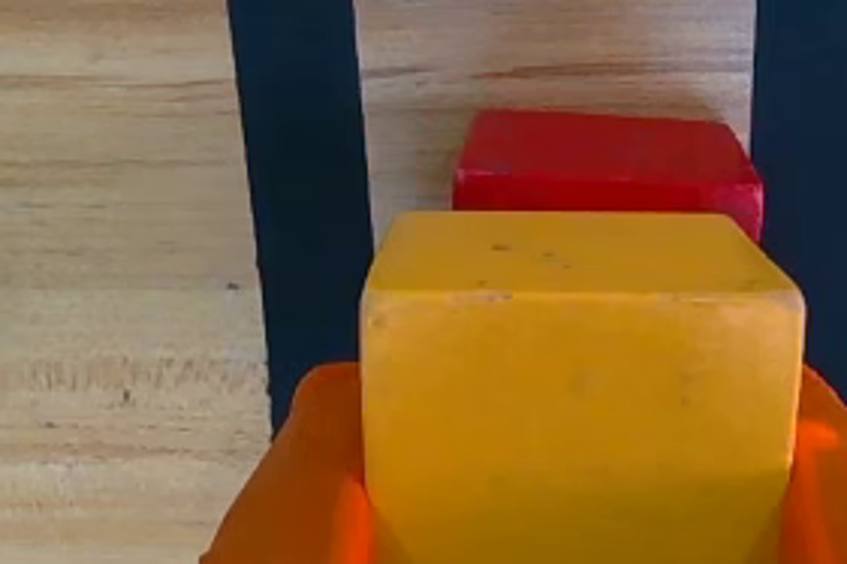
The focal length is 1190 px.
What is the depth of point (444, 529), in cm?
11.6
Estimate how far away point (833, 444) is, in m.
0.121
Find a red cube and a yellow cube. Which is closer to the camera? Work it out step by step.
Red cube: at (607, 161), depth ≈ 15.9 cm
Yellow cube: at (580, 420), depth ≈ 11.2 cm
Comparison: 11.2 < 15.9
Closer to the camera: yellow cube
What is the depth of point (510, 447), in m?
0.113
